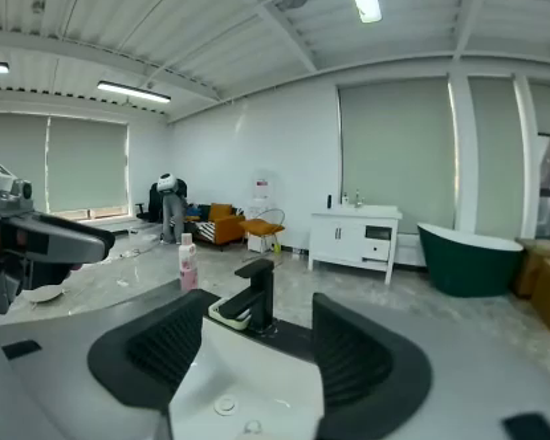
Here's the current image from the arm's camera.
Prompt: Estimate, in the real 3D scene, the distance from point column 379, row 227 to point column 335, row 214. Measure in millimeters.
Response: About 489 millimeters

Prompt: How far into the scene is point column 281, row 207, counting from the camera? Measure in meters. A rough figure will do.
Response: About 3.08 meters

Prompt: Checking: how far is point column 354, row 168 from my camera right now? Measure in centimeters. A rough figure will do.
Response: About 260 centimeters

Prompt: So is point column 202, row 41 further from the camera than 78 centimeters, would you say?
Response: Yes

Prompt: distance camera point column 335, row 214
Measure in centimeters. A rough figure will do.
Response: About 221 centimeters

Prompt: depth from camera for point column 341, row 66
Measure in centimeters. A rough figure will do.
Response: About 211 centimeters

